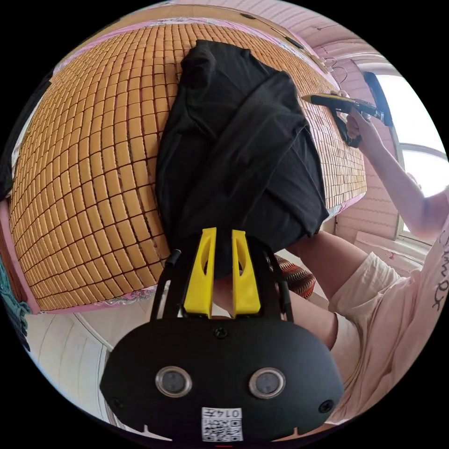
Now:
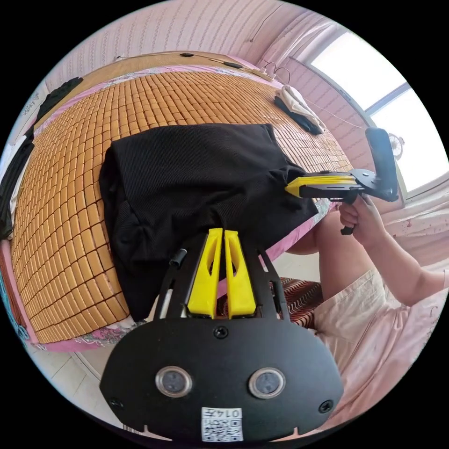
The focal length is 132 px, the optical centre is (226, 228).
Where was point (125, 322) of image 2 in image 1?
hidden
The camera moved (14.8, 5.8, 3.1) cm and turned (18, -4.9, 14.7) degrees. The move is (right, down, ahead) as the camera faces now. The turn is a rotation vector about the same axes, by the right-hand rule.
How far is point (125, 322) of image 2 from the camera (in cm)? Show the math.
Same point in image 1: hidden, so can't triangulate
Estimated depth: about 16.5 cm
